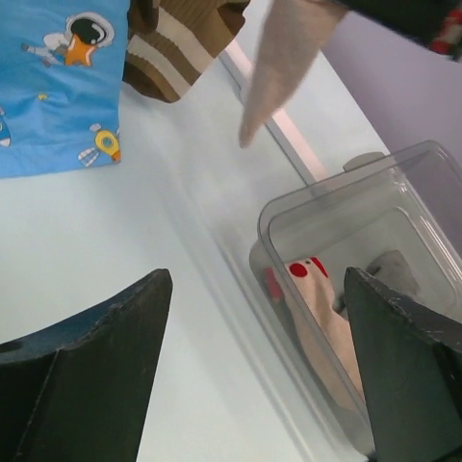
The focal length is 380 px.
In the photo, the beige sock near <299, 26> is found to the right of the gripper.
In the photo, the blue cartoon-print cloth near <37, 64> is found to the left of the gripper.
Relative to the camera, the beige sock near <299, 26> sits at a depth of 230 mm.
